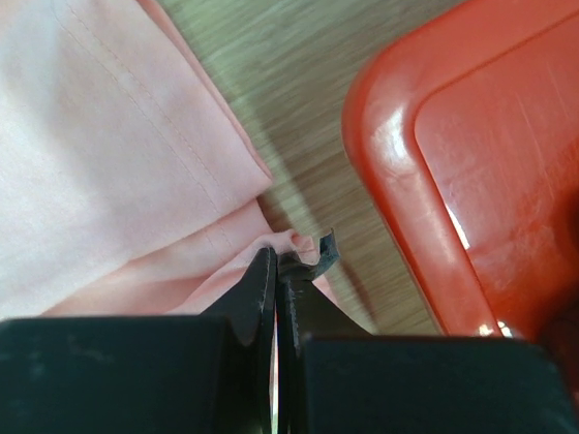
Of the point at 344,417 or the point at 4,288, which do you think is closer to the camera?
the point at 344,417

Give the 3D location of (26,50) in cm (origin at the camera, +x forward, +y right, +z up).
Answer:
(14.8, -9.9, 6.3)

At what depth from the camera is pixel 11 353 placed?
0.107 feet

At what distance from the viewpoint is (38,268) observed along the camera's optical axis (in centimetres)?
17.2

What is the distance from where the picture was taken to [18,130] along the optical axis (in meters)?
0.16

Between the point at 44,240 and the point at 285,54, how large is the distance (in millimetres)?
126

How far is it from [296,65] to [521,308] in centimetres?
15.1

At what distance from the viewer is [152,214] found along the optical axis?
0.547ft

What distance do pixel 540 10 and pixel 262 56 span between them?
0.10 meters

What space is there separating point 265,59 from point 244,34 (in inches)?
0.46

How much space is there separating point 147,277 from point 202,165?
0.06 meters

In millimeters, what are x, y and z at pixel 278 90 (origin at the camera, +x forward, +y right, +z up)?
(158, -4, 50)

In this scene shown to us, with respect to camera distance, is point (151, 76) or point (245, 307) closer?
point (245, 307)

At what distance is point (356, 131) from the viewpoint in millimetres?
88

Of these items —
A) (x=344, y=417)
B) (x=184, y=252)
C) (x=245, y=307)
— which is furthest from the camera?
(x=184, y=252)

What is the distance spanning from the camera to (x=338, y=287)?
184mm

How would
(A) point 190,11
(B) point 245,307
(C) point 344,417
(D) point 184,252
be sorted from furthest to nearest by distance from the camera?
(D) point 184,252
(A) point 190,11
(B) point 245,307
(C) point 344,417

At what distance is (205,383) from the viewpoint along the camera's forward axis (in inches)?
1.37

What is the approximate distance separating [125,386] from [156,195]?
0.468 feet

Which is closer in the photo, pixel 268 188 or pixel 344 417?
pixel 344 417

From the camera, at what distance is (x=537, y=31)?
8.2cm

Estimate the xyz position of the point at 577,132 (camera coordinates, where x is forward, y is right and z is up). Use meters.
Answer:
(0.167, 0.120, 0.035)

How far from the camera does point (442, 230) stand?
0.09 metres
